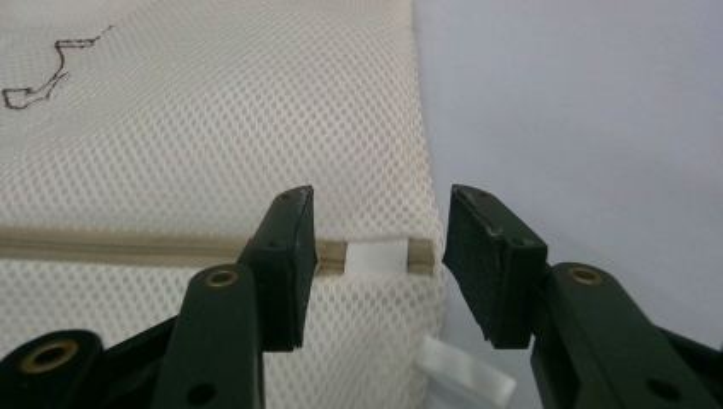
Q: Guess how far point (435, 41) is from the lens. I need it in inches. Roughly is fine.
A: 9 inches
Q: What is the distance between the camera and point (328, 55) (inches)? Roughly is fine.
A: 8 inches
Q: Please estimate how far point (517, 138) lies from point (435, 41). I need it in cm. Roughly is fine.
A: 9 centimetres
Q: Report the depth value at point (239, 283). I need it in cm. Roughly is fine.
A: 7 centimetres
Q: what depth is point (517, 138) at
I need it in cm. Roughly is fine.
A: 18 centimetres
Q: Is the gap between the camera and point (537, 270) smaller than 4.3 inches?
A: yes
